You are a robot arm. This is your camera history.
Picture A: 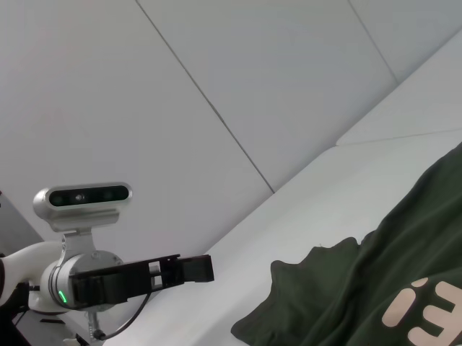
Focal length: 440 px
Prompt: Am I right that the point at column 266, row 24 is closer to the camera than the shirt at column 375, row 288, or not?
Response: no

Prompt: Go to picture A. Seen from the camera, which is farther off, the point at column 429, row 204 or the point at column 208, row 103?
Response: the point at column 208, row 103

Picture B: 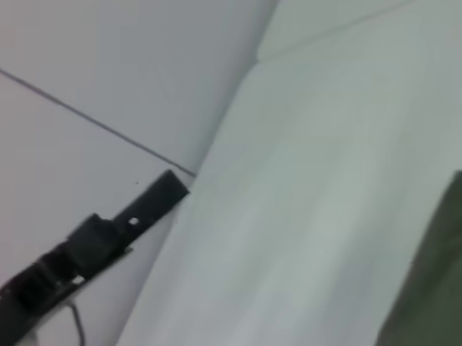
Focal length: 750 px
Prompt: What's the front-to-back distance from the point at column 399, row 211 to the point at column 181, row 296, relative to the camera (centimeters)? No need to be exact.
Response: approx. 29 cm

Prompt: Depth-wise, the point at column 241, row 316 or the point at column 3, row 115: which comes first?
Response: the point at column 241, row 316

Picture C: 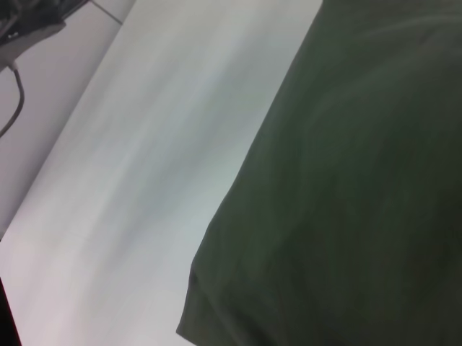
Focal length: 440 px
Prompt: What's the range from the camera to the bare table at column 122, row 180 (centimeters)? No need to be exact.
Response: approx. 49 cm

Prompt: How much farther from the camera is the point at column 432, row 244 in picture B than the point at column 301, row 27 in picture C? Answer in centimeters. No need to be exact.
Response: 8 cm

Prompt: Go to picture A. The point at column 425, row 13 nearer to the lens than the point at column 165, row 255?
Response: no

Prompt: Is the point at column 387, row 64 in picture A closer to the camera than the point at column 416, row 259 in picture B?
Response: no

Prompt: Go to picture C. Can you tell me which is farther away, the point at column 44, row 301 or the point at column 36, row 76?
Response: the point at column 36, row 76

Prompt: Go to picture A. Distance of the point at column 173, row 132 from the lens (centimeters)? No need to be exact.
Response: approx. 89 cm

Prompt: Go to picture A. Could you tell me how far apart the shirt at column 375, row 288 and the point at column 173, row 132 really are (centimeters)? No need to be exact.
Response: approx. 58 cm

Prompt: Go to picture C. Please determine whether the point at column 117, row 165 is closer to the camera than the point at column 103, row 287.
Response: no

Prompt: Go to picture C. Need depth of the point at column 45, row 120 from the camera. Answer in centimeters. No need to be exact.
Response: approx. 78 cm

